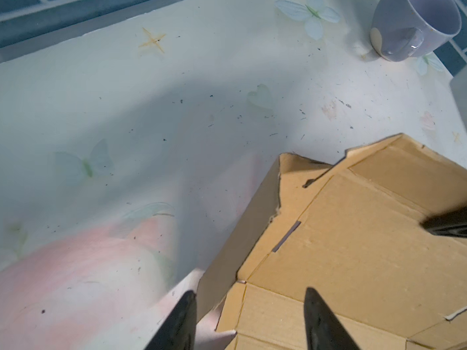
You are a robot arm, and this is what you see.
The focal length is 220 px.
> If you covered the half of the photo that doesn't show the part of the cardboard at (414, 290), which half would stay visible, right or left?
right
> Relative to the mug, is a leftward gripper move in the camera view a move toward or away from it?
away from
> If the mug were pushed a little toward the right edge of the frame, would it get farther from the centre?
yes
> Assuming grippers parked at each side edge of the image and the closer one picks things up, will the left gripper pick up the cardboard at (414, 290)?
no
